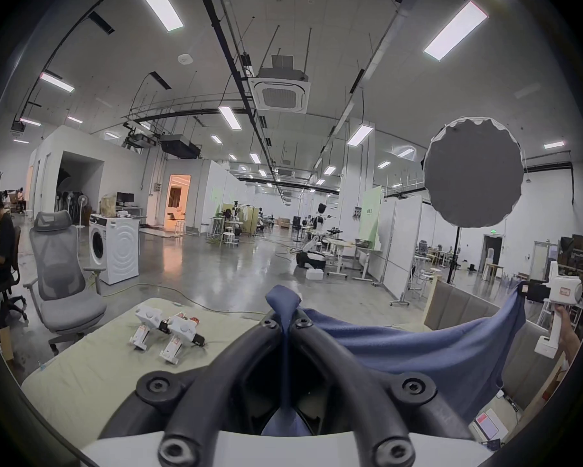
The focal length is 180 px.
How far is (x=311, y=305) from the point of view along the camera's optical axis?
2.37 meters

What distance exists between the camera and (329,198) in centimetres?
756.9

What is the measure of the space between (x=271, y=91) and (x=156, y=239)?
4887mm

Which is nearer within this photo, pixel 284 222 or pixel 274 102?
pixel 274 102

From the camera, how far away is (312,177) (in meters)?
7.70

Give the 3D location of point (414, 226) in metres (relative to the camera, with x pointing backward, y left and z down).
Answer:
(-2.489, -1.950, -0.103)

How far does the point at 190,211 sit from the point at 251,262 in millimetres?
4003

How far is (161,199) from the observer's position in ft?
20.05

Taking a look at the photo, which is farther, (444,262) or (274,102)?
(444,262)

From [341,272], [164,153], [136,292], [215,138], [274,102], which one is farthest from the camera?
[215,138]

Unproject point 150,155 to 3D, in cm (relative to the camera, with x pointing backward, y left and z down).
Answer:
(-535.0, 557.7, -310.3)

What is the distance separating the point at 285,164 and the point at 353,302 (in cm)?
705.3

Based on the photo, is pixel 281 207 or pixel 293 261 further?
pixel 281 207

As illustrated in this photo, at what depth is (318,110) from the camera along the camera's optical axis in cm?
543.8

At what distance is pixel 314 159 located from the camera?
26.242ft

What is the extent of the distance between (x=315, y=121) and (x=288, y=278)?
5.89 metres

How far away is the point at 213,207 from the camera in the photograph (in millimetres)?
6823

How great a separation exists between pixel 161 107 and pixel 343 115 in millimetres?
6743

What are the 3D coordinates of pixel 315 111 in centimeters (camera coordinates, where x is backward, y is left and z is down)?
(-551.5, -88.5, -434.2)

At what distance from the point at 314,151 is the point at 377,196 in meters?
5.23

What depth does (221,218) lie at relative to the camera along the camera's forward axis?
242.33 inches

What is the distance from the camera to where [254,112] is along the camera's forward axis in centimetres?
400.3

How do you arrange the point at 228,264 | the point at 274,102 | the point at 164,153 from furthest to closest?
1. the point at 164,153
2. the point at 228,264
3. the point at 274,102
